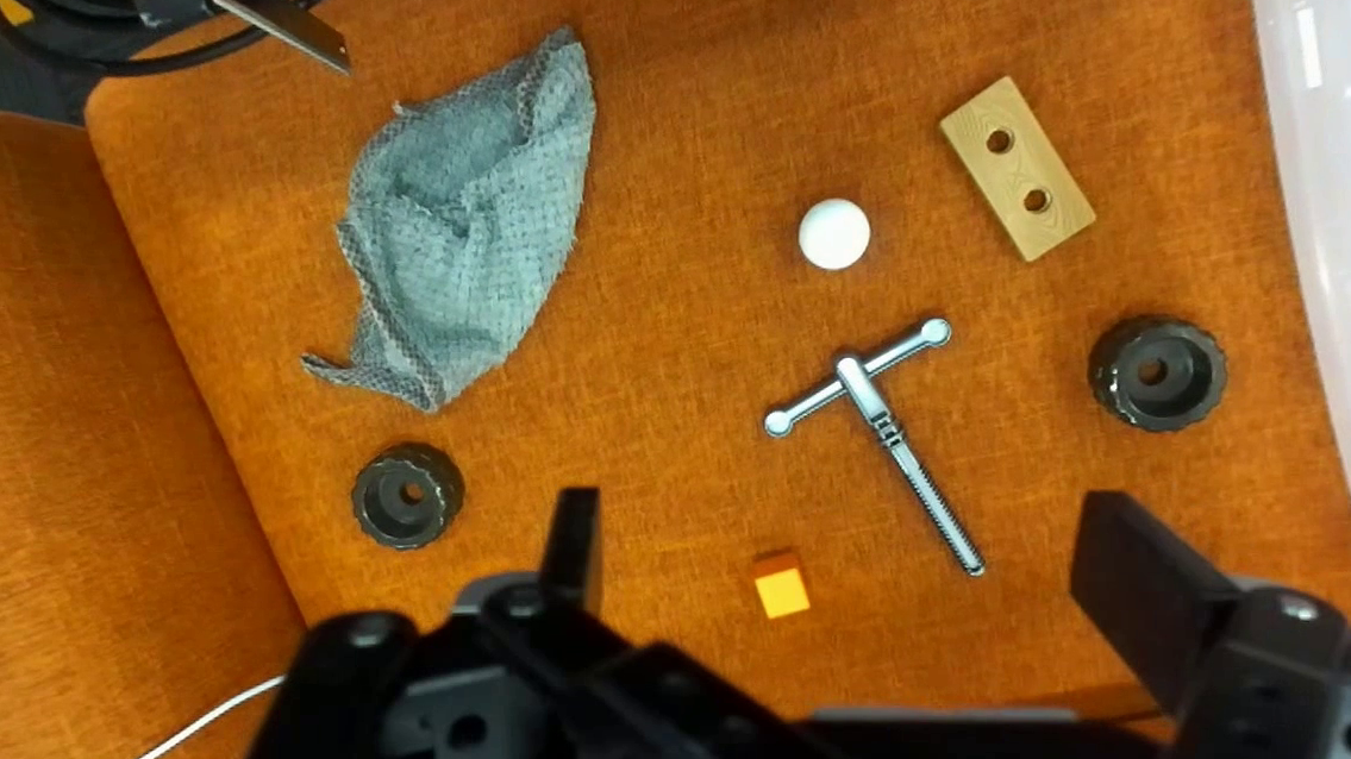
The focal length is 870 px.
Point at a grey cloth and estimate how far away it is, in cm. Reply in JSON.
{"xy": [466, 219], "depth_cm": 46.5}
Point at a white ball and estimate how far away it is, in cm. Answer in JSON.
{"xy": [835, 233], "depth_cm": 43.5}
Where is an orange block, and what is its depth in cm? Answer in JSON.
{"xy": [781, 587], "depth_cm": 49.6}
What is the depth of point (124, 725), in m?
0.49
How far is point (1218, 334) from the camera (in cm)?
44.7
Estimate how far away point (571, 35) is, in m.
0.44
